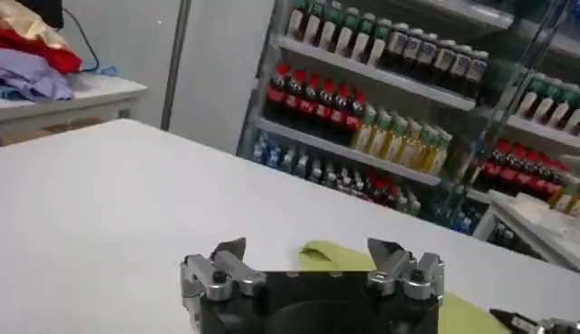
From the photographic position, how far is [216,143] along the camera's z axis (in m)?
2.06

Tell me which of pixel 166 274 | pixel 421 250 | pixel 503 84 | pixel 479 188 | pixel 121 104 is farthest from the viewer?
pixel 479 188

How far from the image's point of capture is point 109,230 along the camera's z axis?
344mm

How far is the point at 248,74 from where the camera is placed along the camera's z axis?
1.89 m

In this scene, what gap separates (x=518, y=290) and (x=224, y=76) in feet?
5.94

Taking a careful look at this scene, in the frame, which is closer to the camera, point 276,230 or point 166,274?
point 166,274

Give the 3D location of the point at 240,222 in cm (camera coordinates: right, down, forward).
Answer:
(-7.5, 7.7, 44.5)

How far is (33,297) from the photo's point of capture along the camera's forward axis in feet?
0.81

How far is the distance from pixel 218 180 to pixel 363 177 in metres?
1.09

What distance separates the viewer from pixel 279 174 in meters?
0.67

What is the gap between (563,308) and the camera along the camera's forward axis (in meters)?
0.51

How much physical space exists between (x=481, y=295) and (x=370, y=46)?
109.5 centimetres

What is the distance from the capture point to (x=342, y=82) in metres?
1.60

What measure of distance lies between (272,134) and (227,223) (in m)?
1.23

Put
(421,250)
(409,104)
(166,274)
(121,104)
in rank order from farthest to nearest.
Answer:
1. (409,104)
2. (121,104)
3. (421,250)
4. (166,274)

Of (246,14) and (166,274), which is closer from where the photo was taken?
(166,274)

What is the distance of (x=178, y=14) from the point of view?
71.89 inches

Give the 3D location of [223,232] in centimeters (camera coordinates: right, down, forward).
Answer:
(-9.2, 8.5, 40.9)

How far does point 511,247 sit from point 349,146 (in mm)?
930

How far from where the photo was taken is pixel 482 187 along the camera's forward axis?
4.551 feet

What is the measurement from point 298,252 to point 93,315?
244 millimetres

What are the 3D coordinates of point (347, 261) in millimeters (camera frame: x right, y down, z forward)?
(75, 121, 397)

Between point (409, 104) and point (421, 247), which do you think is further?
point (409, 104)
